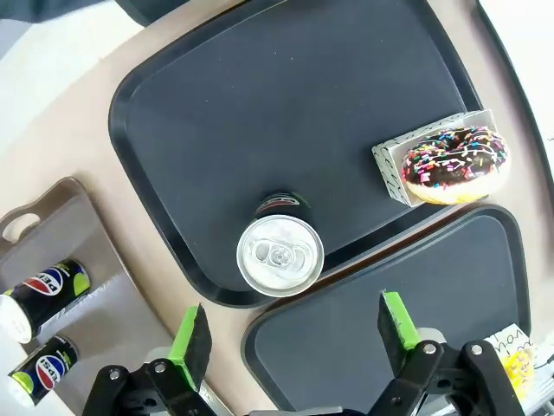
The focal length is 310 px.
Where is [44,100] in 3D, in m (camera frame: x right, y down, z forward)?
(-0.280, -0.145, 0.270)

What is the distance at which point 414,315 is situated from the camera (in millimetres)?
320

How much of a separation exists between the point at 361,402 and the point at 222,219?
29.1cm

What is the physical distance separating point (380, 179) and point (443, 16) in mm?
192

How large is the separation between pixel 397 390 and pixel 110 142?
322mm

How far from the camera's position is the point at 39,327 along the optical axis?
0.722 ft

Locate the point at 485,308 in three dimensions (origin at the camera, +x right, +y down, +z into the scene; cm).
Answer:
(24.8, 10.3, 31.9)

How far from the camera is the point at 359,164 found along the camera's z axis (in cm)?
28.2

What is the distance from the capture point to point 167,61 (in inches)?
10.26

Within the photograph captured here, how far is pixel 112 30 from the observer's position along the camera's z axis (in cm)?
25.2

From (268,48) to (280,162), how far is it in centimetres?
10.9

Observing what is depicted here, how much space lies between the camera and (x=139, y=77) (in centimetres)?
26.4

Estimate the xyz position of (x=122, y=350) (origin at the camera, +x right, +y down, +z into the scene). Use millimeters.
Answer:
(-205, 161, 340)

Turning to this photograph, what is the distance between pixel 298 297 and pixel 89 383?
34.7 cm

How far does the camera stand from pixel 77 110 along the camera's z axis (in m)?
0.27

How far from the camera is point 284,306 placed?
0.32 meters

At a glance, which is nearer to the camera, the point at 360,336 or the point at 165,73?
the point at 165,73

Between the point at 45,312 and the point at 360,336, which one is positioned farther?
the point at 360,336

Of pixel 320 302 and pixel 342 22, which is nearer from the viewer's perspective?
pixel 342 22

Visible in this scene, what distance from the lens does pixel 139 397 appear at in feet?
0.28

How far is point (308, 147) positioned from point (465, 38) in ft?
0.69
